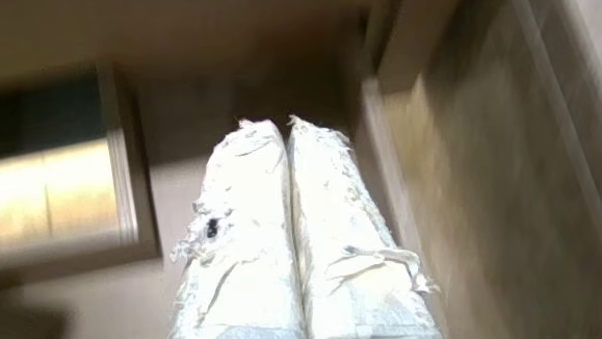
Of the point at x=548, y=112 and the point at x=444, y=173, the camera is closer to the point at x=548, y=112.
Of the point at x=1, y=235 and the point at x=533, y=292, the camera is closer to the point at x=533, y=292.
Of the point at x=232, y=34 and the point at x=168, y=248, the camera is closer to the point at x=232, y=34.
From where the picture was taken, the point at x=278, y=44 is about 71 cm away.
